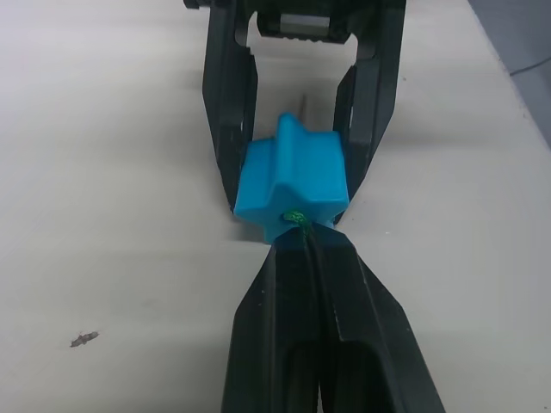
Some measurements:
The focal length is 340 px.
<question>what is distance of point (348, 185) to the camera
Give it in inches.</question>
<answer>About 4 inches.</answer>
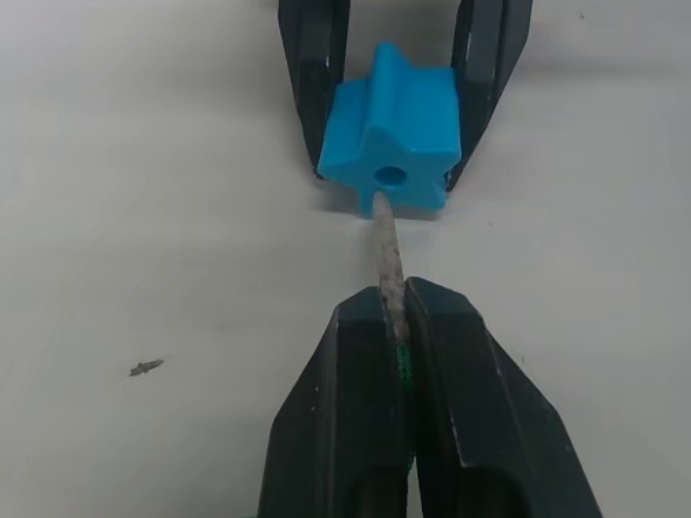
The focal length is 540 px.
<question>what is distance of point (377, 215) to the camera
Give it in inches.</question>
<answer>About 5 inches.</answer>
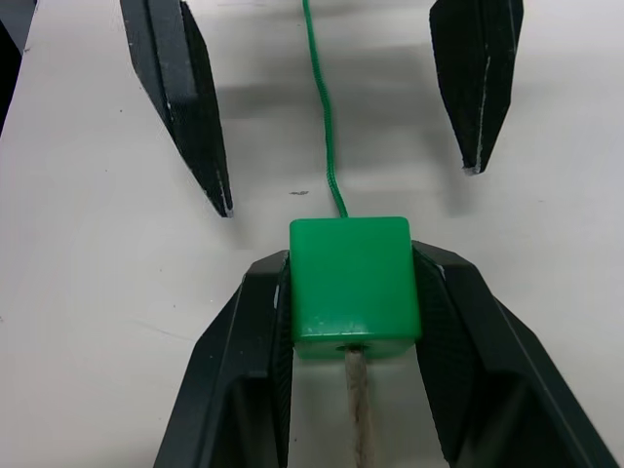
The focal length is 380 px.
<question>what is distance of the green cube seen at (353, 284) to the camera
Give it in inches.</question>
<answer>About 3 inches.</answer>
